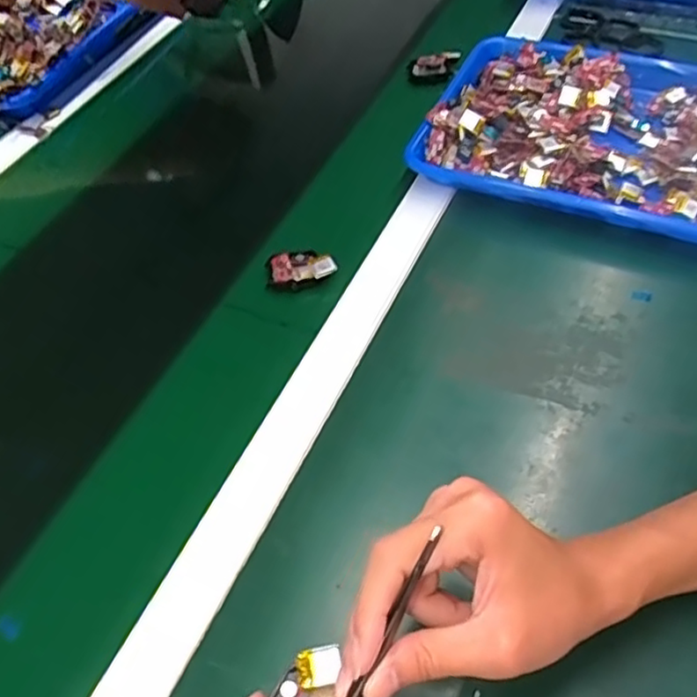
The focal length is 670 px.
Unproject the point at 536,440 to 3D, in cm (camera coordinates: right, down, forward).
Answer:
(12.7, 6.3, 43.8)

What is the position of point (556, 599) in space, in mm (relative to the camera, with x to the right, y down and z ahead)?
(93, 112, 282)

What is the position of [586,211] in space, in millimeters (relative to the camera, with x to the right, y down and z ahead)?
(201, -114, 554)

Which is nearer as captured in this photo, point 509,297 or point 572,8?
point 509,297

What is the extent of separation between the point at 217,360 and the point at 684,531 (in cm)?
35.6

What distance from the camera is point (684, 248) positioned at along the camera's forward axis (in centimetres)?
53.9

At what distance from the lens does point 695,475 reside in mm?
411

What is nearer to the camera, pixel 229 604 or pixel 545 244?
pixel 229 604

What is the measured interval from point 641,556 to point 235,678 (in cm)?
22.8

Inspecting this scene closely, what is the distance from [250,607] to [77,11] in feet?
2.601

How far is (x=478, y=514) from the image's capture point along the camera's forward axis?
281 millimetres

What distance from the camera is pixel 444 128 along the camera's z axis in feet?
2.011

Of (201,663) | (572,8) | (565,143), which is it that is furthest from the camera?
(572,8)

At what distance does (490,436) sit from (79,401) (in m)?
0.853

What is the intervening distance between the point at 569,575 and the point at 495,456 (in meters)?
0.144

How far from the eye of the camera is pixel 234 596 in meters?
0.396

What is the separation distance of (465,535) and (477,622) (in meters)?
0.041

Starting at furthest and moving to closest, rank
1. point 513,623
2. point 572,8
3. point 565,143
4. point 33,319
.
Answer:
point 33,319
point 572,8
point 565,143
point 513,623

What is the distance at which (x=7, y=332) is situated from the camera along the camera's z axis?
1033mm

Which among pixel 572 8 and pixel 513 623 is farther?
pixel 572 8

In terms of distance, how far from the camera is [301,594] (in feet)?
1.283

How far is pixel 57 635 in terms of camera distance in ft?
1.460

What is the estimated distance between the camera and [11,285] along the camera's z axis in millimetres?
1001
